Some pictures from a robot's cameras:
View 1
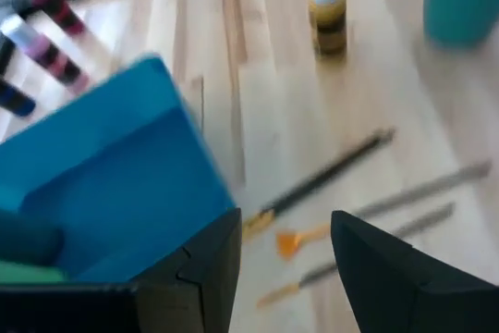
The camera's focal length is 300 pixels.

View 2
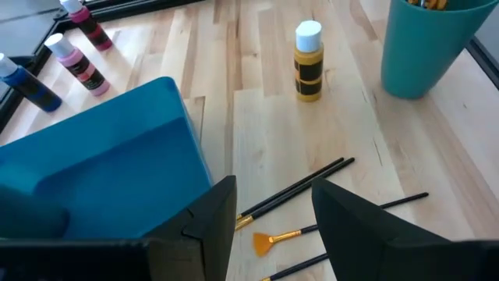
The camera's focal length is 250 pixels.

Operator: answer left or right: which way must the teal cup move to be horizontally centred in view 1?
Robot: Left.
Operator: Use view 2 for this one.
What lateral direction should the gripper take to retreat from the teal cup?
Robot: Left.
